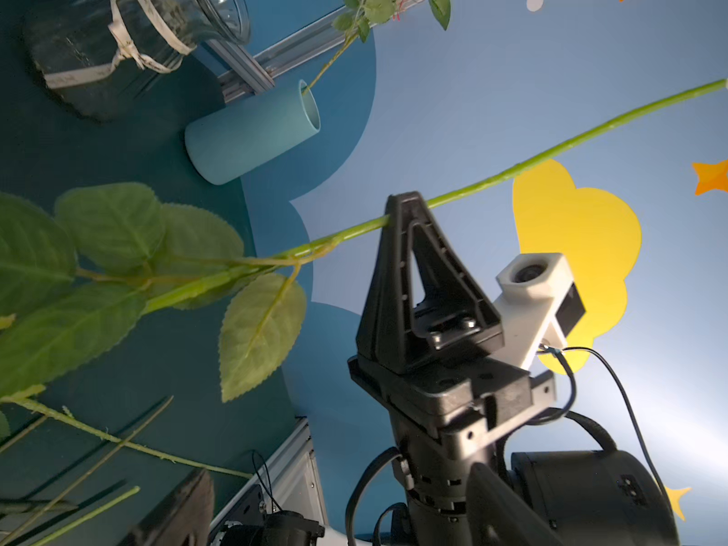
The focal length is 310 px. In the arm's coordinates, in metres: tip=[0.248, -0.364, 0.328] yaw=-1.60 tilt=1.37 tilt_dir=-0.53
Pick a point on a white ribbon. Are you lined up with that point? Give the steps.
White ribbon: pixel (79, 76)
Spot straight below the gripper: (339, 470)
Offset right in the image ≈ -0.064 m
Offset up in the image ≈ 0.325 m
Image right, in the arm's axes = (cos(yaw), sin(yaw)) = (cos(-1.60), sin(-1.60)) = (-0.029, -1.000)
Image up, in the arm's axes = (-sin(yaw), cos(yaw)) = (1.000, -0.029)
Move = offset right × image right + offset up × image up = -0.064 × (-0.029, -1.000) + 0.325 × (1.000, -0.029) = (0.327, 0.055) m
Goal = tip + move = (0.248, -0.364) + (0.327, 0.055) = (0.575, -0.309) m
Length of the move = √(0.327² + 0.055²) = 0.332 m
Lined up (within 0.02 m)? 0.332 ≥ 0.02, so no
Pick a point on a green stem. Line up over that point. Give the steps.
Green stem: pixel (189, 290)
Spot straight below the gripper: (339, 470)
Offset right in the image ≈ -0.030 m
Offset up in the image ≈ 0.058 m
Image right, in the arm's axes = (cos(yaw), sin(yaw)) = (cos(-1.60), sin(-1.60)) = (-0.029, -1.000)
Image up, in the arm's axes = (-sin(yaw), cos(yaw)) = (1.000, -0.029)
Move = offset right × image right + offset up × image up = -0.030 × (-0.029, -1.000) + 0.058 × (1.000, -0.029) = (0.059, 0.028) m
Goal = tip + move = (0.248, -0.364) + (0.059, 0.028) = (0.307, -0.336) m
Length of the move = √(0.059² + 0.028²) = 0.065 m
Already lined up (within 0.02 m)? 0.065 ≥ 0.02, so no
